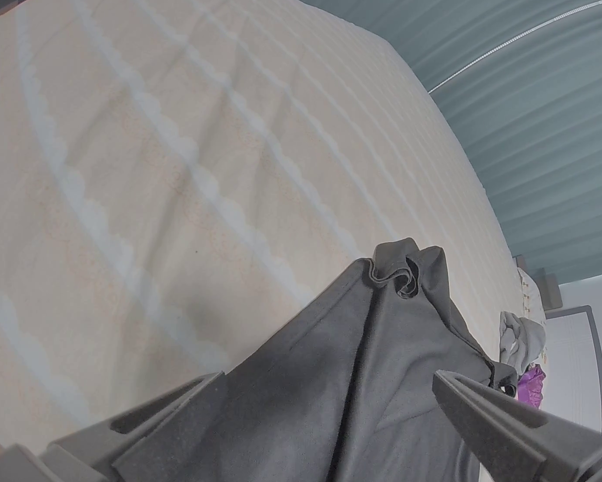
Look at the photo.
Of the spot at pixel (x=136, y=212) and the spot at pixel (x=448, y=141), the more remote from the camera is the spot at pixel (x=448, y=141).
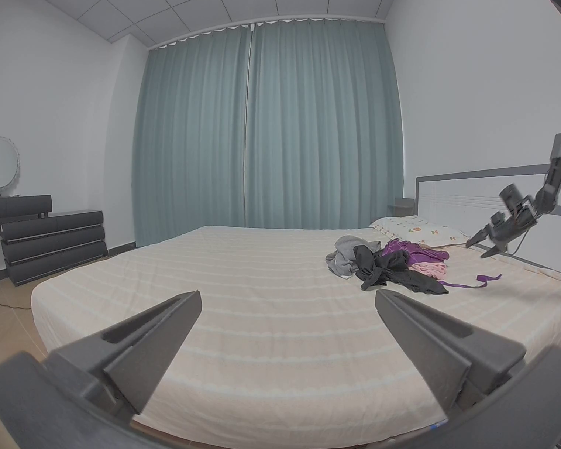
Of the spot at pixel (x=424, y=164) and the spot at pixel (x=121, y=128), the more remote from the camera is the spot at pixel (x=121, y=128).
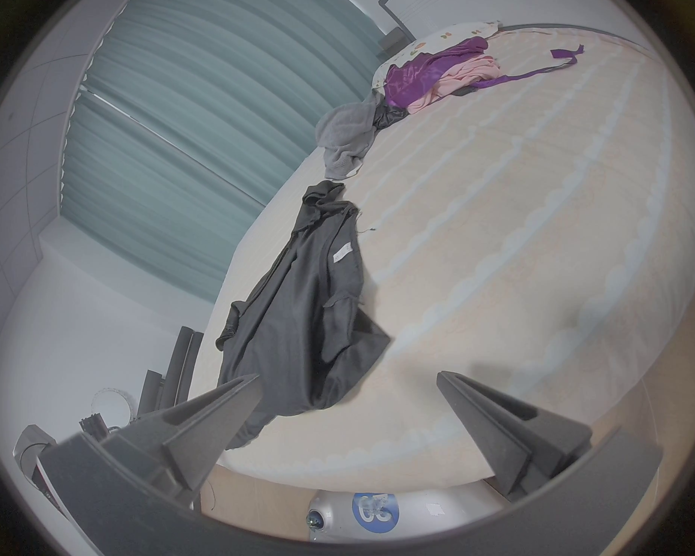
Of the spot at pixel (x=255, y=161) and the spot at pixel (x=246, y=131), the more remote from the camera is the spot at pixel (x=255, y=161).
